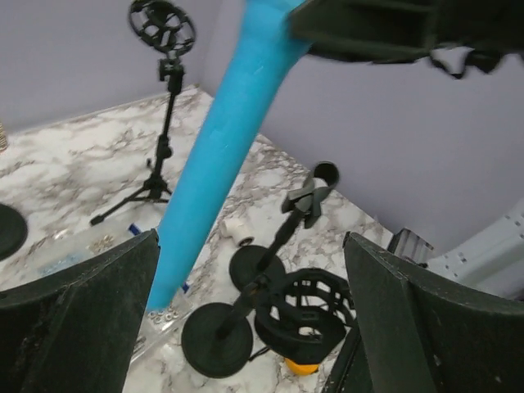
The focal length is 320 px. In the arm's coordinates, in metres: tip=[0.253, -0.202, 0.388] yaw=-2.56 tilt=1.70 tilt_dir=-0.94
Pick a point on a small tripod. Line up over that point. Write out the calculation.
Small tripod: pixel (169, 67)
Going straight down, the gripper lands: below the image
Gap right in the image: about -0.097 m
Gap up in the image: about 0.333 m
Image right, in the arm's axes = (cos(yaw), sin(yaw)) = (cos(-2.56), sin(-2.56)) = (-0.836, -0.549)
Image up, in the arm's axes = (-sin(yaw), cos(yaw)) = (0.549, -0.836)
Move = gap right * image right + gap up * image up = -0.097 * (-0.836, -0.549) + 0.333 * (0.549, -0.836) = (0.264, -0.225) m
Goal = tip + move = (0.253, -0.202) + (0.264, -0.225) = (0.517, -0.427) m
Distance to move = sqrt(0.264^2 + (-0.225)^2) = 0.347 m
Lined up already (within 0.02 m)? 0.347 >= 0.02, so no
